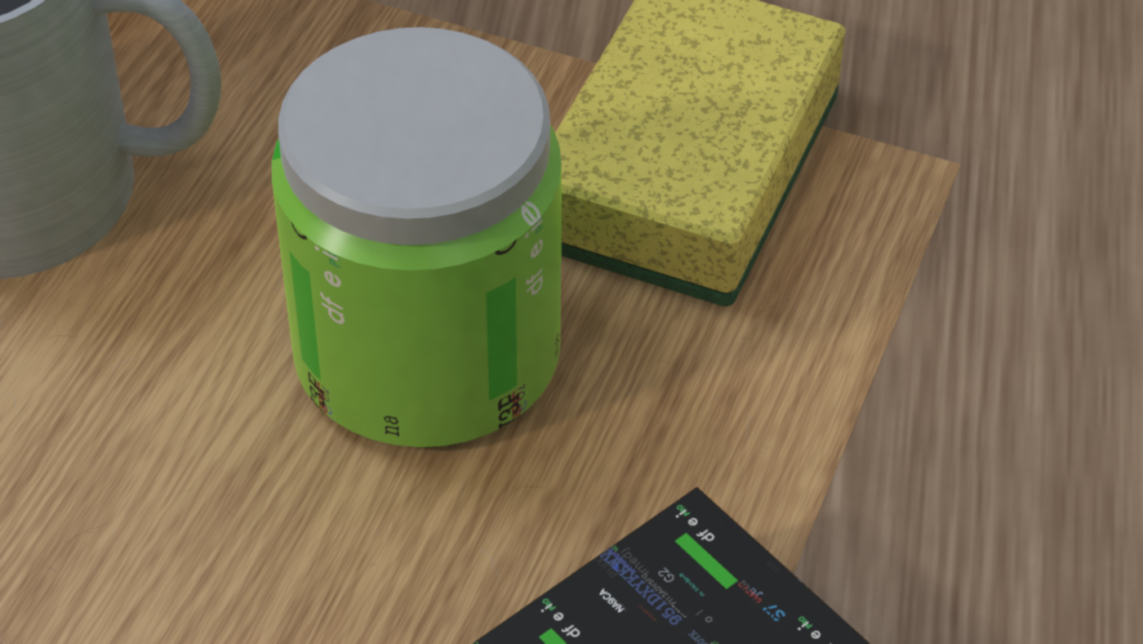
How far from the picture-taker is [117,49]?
0.903 meters

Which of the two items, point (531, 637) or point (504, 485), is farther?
point (504, 485)

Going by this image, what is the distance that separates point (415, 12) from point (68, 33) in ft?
0.578

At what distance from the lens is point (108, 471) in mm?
776

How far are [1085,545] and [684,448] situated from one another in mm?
128

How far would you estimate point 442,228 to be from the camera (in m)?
0.707

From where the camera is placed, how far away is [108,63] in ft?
2.653

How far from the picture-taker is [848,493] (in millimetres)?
773

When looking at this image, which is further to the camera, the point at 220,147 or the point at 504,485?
the point at 220,147

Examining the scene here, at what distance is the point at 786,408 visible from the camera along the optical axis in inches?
31.29

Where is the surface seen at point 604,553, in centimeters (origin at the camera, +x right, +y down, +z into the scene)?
(0.9, 6.7, 71.1)

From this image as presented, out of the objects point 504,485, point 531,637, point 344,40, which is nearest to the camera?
point 531,637

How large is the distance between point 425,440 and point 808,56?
0.198 meters

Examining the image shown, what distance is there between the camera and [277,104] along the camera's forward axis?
0.885 metres

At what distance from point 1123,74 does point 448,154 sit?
0.988 feet

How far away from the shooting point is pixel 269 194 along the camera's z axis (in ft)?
2.806

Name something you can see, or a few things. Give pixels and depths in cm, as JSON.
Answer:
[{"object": "sponge", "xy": [693, 140], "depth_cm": 82.6}]

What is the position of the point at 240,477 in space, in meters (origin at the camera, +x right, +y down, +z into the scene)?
(-0.104, 0.049, 0.775)
